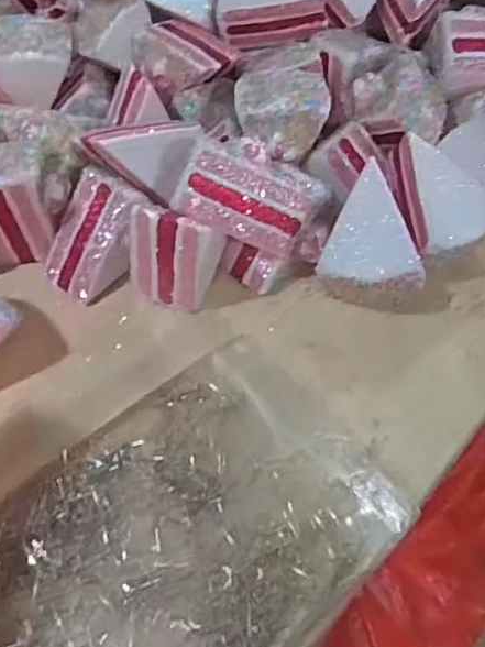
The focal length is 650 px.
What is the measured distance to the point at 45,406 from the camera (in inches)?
16.81

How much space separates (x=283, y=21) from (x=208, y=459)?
37.4cm

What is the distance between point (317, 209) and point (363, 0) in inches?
9.00

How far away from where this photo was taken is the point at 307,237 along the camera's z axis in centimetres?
46.3

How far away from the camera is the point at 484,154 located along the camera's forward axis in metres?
0.45

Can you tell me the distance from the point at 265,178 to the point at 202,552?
23.1 cm

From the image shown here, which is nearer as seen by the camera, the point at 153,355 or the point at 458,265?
the point at 153,355

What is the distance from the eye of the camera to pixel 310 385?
0.43 metres

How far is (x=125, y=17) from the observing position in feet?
1.77

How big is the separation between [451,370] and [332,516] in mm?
131

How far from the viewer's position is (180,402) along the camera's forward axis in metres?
0.42

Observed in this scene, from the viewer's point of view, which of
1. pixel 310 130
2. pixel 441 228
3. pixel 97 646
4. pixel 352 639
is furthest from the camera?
pixel 352 639

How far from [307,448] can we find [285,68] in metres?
0.29

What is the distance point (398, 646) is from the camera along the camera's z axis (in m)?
1.06

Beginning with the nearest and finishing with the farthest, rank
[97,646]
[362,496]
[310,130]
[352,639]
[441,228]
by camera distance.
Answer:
1. [97,646]
2. [362,496]
3. [441,228]
4. [310,130]
5. [352,639]

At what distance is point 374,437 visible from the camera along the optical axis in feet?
1.34

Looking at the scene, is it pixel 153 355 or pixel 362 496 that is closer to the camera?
pixel 362 496

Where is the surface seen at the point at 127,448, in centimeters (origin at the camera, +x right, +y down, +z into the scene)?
(-7.0, 7.5, 40.4)

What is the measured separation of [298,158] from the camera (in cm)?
48.5

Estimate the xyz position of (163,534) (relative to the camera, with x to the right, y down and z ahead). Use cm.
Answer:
(-4.4, 11.5, 37.4)

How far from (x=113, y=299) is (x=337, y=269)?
165 millimetres

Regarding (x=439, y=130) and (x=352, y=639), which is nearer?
(x=439, y=130)

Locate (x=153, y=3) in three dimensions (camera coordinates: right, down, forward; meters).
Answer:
(-0.079, -0.284, 0.550)
